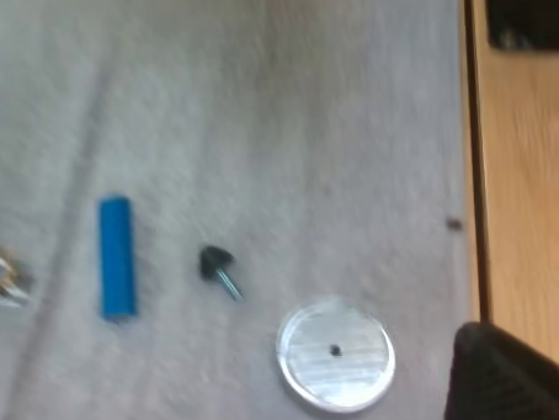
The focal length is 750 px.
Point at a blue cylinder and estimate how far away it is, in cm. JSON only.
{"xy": [117, 261], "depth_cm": 37.5}
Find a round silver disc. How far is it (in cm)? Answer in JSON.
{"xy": [335, 354], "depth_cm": 32.7}
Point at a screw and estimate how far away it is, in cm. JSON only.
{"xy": [216, 258], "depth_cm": 37.1}
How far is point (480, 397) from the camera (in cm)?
8.5
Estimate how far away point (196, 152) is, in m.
0.417
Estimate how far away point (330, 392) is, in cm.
32.0
